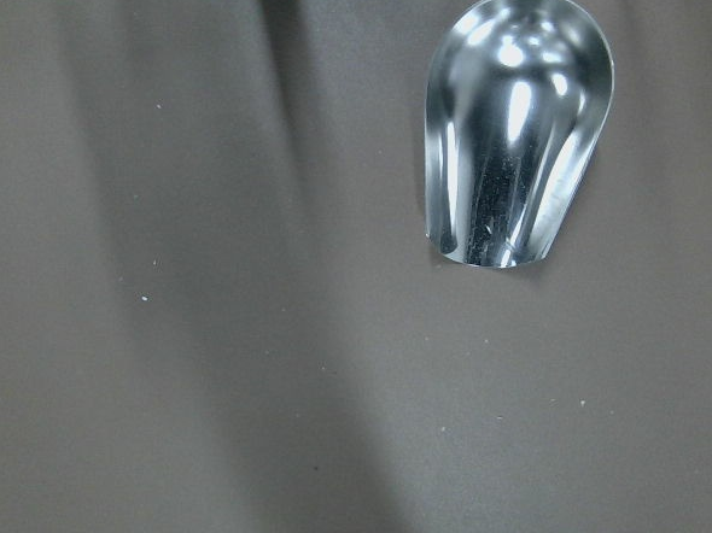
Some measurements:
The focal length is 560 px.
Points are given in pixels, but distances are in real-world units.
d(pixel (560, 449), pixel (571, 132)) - 7.4 inches
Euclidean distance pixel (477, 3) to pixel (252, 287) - 8.5 inches
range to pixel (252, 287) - 13.6 inches
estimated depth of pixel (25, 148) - 13.8 inches
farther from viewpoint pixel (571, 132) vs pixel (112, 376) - pixel (112, 376)
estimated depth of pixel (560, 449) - 13.2 inches
